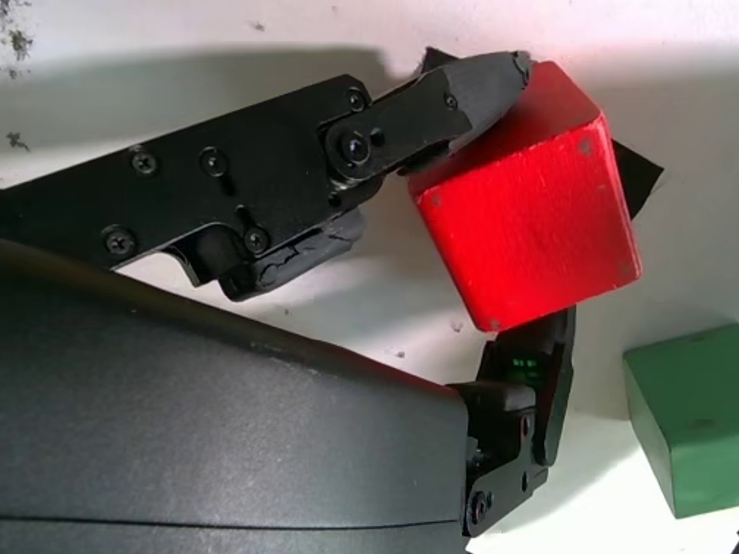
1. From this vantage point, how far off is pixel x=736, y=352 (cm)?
19.6
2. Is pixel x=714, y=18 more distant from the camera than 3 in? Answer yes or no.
Yes.
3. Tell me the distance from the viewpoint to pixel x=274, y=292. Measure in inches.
8.0
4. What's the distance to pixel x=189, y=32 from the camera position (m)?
0.155
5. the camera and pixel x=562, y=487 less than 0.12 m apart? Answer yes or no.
No.
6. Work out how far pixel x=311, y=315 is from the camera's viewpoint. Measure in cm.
21.0
